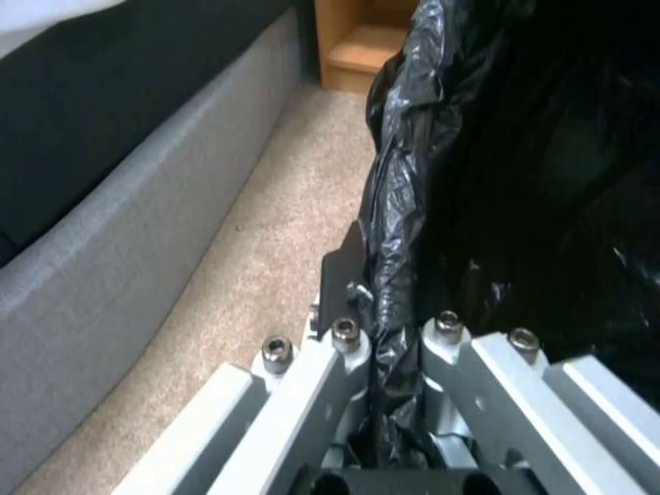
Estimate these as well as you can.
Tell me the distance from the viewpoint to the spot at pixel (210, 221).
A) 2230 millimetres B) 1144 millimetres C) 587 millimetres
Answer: C
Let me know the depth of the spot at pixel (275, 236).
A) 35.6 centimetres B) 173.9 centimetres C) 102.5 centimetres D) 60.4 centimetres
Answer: D
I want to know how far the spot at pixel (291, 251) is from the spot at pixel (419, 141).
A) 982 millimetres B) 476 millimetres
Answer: B
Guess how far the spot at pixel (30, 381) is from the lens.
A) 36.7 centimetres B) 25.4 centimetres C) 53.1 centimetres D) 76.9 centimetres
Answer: A
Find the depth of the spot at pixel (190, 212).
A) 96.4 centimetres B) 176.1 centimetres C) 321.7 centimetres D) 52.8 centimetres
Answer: D
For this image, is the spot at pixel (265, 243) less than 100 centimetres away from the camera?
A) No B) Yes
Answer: B
